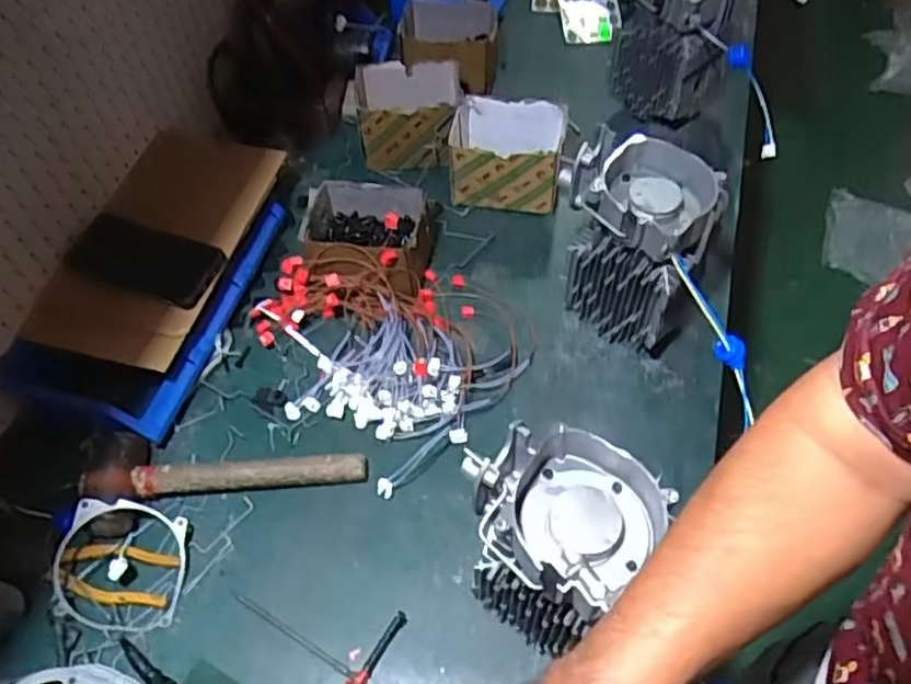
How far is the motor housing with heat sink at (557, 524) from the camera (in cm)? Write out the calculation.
Edge pixels: (464, 448), (631, 580)
True span ≈ 17.4 cm
Span in pixels = √((631 - 464)² + (580 - 448)²) = 213 px
Focal length ≈ 720 px
Depth = focal length · true span / span in pixels = 720 · 17.4 / 213 = 58.8 cm
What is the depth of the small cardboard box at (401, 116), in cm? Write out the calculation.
Edge pixels: (397, 61), (397, 171)
True span ≈ 15.2 cm
Span in pixels = 171 - 61 = 110 px
Depth = focal length · true span / span in pixels = 720 · 15.2 / 110 = 99.5 cm
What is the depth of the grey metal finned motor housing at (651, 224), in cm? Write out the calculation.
Edge pixels: (675, 144), (599, 335)
True span ≈ 22.5 cm
Span in pixels = √((675 - 599)² + (335 - 144)²) = 206 px
Depth = focal length · true span / span in pixels = 720 · 22.5 / 206 = 78.6 cm
